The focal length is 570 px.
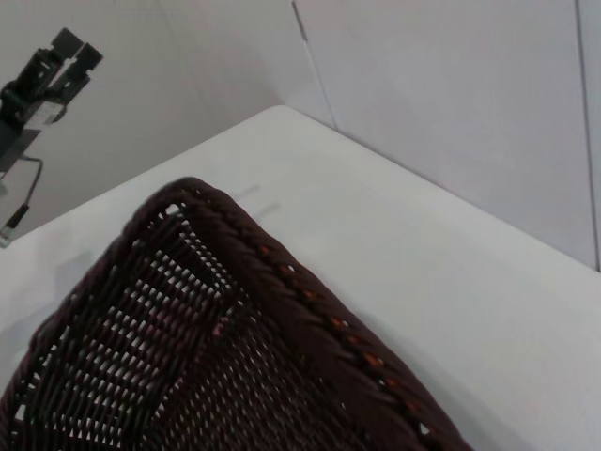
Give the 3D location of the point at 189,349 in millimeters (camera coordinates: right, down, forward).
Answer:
(-99, 102, 478)

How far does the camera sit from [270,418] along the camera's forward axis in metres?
0.421

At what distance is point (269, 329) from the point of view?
0.464 meters

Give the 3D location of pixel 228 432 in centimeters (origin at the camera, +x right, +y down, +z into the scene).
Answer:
(-5.8, 15.4, 42.7)

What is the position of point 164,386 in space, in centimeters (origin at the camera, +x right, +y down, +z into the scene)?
(-11.7, 13.1, 47.0)

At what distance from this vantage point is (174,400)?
467 mm

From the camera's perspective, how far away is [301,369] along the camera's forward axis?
43.0 cm

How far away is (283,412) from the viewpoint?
0.419m

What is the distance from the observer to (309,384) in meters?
0.420

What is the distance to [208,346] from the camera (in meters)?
0.482

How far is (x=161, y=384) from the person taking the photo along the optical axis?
0.468 m

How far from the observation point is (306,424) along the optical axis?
0.405 m
